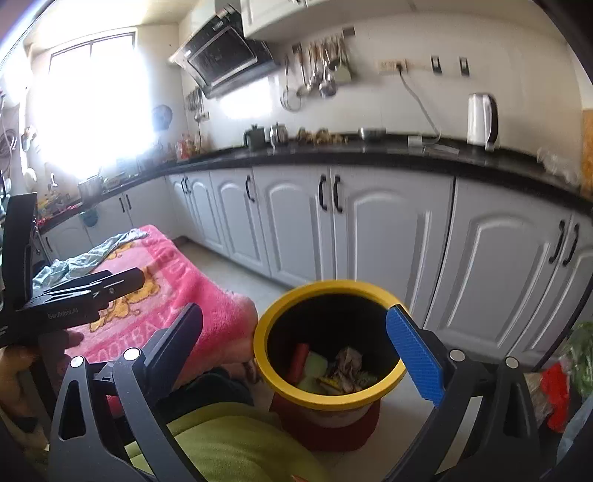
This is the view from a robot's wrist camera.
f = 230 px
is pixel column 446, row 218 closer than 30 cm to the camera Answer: no
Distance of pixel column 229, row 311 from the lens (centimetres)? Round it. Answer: 35
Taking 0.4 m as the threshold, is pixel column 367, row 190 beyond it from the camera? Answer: yes
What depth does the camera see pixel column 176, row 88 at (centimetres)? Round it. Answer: 191
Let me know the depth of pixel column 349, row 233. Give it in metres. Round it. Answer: 0.77
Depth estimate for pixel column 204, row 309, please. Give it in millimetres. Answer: 358
